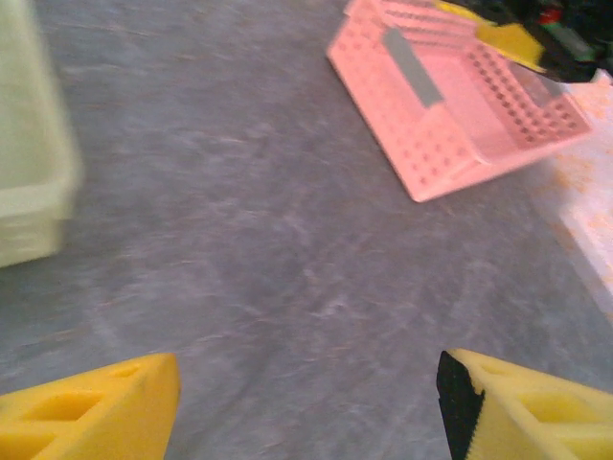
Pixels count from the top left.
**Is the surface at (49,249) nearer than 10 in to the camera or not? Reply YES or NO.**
YES.

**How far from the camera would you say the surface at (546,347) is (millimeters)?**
367 mm.

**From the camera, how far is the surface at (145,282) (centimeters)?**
22.0 cm.

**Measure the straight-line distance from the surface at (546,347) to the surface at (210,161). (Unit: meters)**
0.361 m.

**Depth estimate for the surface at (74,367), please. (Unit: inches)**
7.3 in.

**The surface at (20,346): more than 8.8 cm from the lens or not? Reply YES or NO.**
YES.

